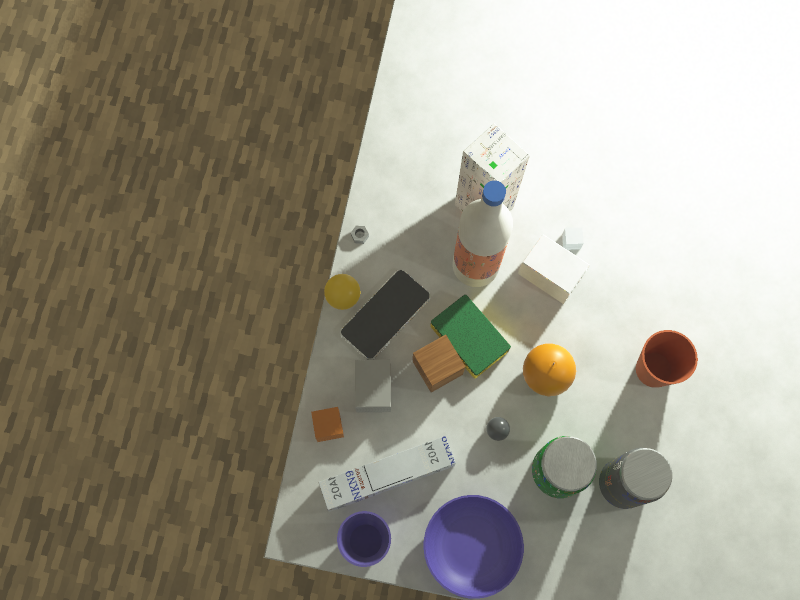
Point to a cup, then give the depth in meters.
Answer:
(666, 359), 1.464 meters

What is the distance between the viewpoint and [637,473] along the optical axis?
1.28 metres

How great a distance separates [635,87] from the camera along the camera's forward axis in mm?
1604

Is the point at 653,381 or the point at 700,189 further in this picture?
the point at 700,189

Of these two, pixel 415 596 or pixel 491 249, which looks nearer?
pixel 491 249

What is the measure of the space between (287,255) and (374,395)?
851 mm

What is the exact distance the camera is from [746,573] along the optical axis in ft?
4.51

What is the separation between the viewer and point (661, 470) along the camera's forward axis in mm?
1278

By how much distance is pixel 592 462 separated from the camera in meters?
1.33

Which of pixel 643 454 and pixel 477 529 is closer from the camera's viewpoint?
pixel 643 454

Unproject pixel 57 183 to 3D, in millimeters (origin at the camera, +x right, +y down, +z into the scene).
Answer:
(-820, -279, 2235)

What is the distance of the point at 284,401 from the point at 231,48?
910 millimetres

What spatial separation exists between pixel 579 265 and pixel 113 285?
118.1 centimetres

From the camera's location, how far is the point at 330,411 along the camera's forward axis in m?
1.40

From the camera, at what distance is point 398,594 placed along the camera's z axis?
197.0cm

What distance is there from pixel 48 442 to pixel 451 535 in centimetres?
108.6

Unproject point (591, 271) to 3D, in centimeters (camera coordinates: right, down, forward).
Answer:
(31.0, -4.6, 150.9)

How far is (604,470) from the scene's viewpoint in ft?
4.55
